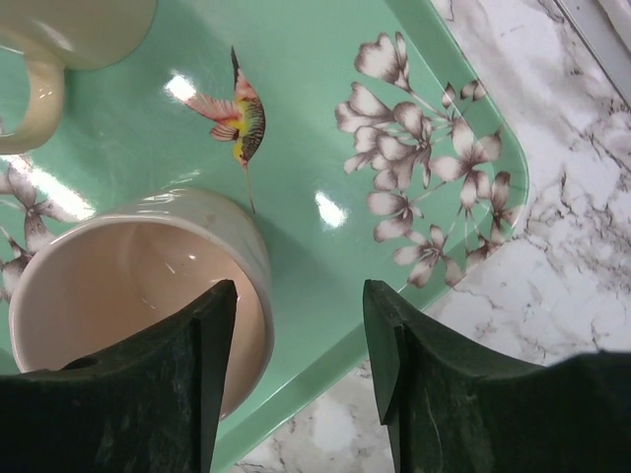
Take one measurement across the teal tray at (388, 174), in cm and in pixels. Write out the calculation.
Real size ~ 19.7 cm
Opposite edges: (136, 51), (362, 328)
Size in the image = sqrt((362 - 136)**2 + (328 - 51)**2) = 357 px
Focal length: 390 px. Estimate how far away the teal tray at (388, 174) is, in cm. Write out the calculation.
Distance = focal length * real size / size in the image = 390 * 19.7 / 357 = 21.5 cm
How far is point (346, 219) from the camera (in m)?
0.23
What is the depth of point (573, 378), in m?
0.04
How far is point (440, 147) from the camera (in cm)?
22.2
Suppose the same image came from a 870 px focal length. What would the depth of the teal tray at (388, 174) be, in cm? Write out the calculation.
Distance = focal length * real size / size in the image = 870 * 19.7 / 357 = 48.0 cm
